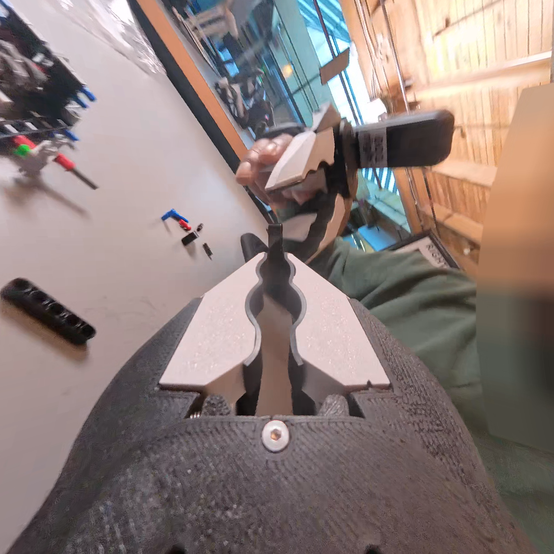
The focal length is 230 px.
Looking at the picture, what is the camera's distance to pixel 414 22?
3374mm

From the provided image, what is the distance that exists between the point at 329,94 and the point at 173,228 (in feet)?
20.31

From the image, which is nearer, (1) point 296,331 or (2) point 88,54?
(1) point 296,331

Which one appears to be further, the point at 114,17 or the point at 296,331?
the point at 114,17

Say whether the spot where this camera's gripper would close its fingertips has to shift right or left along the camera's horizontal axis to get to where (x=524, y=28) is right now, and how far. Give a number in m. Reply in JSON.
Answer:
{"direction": "right", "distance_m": 2.465}

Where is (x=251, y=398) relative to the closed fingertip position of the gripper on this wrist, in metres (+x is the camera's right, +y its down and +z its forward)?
(-0.023, 0.125, 0.058)

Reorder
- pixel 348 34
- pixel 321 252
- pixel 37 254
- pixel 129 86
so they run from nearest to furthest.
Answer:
pixel 37 254 → pixel 129 86 → pixel 321 252 → pixel 348 34

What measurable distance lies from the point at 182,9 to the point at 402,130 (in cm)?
84.5

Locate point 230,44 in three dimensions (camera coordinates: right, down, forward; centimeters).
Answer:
(-96.7, -479.7, 479.2)

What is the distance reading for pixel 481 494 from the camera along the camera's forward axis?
4.5 centimetres

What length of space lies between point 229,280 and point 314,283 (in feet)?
0.13

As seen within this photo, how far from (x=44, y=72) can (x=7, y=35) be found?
1.9 cm

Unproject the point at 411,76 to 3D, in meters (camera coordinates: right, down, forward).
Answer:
(2.294, -3.409, 3.954)

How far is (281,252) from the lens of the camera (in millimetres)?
144

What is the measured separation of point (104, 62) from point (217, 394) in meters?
0.42

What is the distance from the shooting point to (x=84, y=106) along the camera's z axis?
16.0 centimetres

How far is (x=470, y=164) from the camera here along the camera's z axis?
3867 mm

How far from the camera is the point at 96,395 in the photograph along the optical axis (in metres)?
0.11

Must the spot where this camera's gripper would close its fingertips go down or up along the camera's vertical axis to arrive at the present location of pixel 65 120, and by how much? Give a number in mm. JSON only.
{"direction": "up", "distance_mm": 100}

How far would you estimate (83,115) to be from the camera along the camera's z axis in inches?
8.00

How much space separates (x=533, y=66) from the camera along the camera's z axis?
7.615 feet

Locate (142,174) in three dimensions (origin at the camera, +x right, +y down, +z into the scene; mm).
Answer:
(-138, -105, 238)

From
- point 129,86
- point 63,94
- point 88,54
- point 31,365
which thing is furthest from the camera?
point 129,86

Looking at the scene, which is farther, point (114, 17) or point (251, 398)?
point (114, 17)

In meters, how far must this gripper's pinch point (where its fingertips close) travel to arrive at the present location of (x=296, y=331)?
0.08

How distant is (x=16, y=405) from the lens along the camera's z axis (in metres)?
0.09

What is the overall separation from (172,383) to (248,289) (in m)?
0.05
